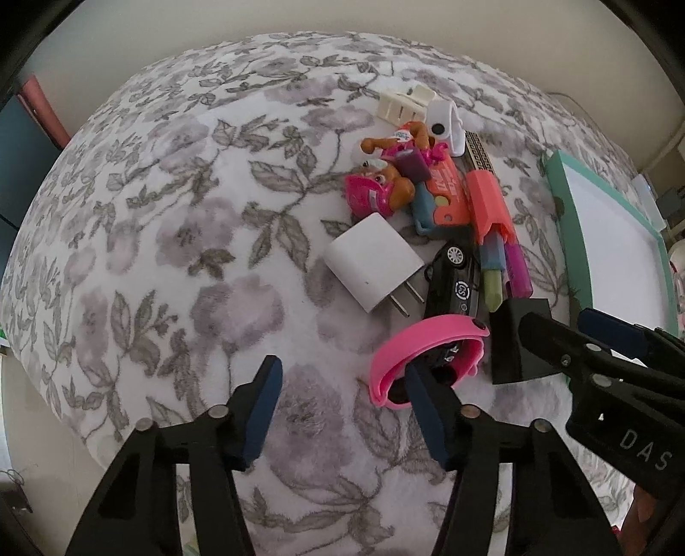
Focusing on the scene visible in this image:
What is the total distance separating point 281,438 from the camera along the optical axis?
0.445 ft

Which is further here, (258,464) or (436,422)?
(258,464)

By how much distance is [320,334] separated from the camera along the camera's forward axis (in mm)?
155

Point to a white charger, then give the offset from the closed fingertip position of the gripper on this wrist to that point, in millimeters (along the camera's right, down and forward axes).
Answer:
(373,261), offset (17, -52, 10)

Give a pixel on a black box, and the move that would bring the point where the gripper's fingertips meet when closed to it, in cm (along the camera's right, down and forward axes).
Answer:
(514, 342), offset (10.0, -0.7, -0.4)

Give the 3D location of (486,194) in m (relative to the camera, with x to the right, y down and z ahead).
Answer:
(0.086, -0.059, 0.131)

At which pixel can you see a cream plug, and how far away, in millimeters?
(403, 103), 183 millimeters

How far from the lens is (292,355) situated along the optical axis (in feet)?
0.495

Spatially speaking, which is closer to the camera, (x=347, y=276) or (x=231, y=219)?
(x=347, y=276)

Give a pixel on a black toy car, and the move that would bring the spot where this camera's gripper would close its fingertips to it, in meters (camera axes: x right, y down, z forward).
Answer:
(454, 282), offset (0.060, -0.041, 0.001)

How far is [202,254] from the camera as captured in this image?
0.169m

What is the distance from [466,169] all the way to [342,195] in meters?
0.116

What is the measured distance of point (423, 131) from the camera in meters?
0.146

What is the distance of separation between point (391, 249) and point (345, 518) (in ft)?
0.548

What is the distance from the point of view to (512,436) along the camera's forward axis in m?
0.063

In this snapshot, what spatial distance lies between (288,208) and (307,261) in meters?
0.046

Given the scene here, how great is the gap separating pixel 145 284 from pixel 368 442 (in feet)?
0.639

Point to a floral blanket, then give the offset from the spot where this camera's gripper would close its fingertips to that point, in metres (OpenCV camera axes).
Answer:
(171, 240), offset (-0.133, -0.077, 0.043)

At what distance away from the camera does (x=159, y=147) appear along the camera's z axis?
204 millimetres

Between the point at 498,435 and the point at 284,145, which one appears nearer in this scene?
the point at 498,435

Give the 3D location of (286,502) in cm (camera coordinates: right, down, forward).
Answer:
(-3.4, 12.9, 12.2)

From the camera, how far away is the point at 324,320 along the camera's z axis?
0.157 m

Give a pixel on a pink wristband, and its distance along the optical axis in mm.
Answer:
[424,342], 112 mm
